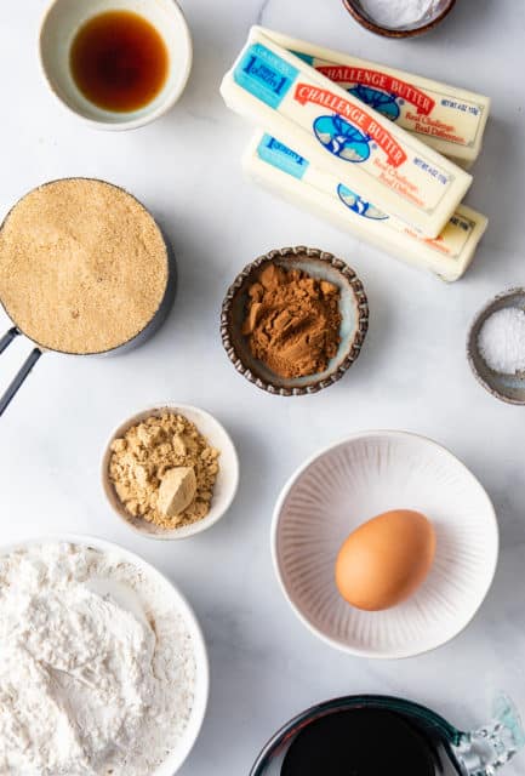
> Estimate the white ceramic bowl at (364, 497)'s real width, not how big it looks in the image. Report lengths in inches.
4.5 inches.
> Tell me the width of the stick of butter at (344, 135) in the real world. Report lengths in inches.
1.4 inches.
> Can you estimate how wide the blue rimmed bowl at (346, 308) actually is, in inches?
3.0 inches.
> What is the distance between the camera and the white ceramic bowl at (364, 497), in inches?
27.6 inches.
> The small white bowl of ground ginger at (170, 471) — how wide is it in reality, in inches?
2.7 inches.
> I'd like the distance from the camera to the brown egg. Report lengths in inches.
25.6 inches.
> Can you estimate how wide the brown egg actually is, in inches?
1.6 inches.
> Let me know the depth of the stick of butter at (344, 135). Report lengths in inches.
25.5 inches.
